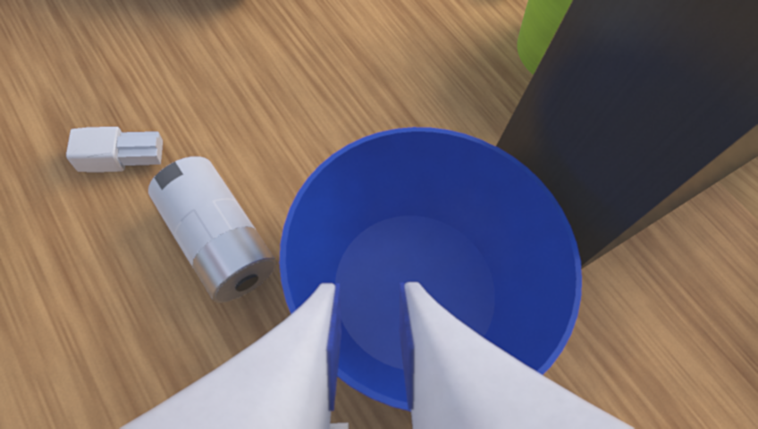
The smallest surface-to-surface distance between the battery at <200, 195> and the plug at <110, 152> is 0.017 m.
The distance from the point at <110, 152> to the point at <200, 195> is 0.049 m.
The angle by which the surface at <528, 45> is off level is 83 deg.
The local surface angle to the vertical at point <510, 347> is 30 deg.
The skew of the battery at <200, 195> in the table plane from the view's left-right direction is 54 deg.
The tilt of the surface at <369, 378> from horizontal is 63 deg.
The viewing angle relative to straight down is 27 deg.
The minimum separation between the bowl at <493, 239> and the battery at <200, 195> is 0.010 m.
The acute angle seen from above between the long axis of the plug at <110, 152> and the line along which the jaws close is 5 deg.
